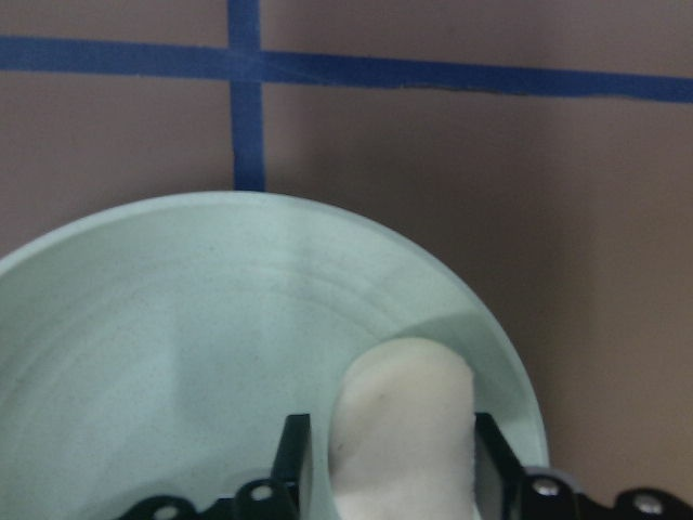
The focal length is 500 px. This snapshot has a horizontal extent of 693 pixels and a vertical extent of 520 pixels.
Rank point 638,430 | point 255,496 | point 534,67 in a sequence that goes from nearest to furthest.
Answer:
point 255,496 < point 534,67 < point 638,430

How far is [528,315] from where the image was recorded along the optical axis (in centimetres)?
18.6

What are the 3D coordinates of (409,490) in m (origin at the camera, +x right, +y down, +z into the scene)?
(0.017, 0.066, 0.143)

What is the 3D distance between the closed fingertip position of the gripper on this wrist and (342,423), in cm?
2.0

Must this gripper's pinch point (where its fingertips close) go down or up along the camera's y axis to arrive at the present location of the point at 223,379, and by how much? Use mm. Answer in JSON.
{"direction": "up", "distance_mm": 20}

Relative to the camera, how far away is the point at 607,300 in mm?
194

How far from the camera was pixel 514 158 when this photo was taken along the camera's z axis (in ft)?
0.59

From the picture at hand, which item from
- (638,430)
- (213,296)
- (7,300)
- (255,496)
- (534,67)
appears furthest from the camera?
(638,430)

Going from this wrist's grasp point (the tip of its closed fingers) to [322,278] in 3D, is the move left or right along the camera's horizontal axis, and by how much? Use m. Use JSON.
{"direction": "left", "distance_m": 0.021}

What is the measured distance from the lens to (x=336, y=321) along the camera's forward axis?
0.17m

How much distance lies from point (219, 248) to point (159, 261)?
0.02m

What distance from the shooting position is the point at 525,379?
0.16 metres

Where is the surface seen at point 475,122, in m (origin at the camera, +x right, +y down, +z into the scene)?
(0.044, -0.048, 0.176)

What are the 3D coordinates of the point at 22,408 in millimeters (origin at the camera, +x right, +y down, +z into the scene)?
(-96, 44, 146)

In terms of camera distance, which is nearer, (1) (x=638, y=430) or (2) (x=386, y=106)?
(2) (x=386, y=106)

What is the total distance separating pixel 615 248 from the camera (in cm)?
19.3

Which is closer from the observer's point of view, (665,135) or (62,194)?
(62,194)

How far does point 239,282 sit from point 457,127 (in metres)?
0.09

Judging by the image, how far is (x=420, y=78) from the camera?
170 millimetres

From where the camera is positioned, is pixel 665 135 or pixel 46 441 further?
pixel 665 135

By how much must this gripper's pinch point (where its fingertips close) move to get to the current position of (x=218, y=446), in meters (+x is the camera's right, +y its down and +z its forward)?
(-0.055, 0.002, 0.001)

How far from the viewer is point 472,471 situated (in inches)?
5.72

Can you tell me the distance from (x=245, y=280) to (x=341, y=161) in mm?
50

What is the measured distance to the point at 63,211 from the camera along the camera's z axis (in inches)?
5.84

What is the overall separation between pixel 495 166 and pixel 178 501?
0.14 meters

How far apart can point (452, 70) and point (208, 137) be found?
85 millimetres

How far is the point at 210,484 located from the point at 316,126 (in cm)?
12.1
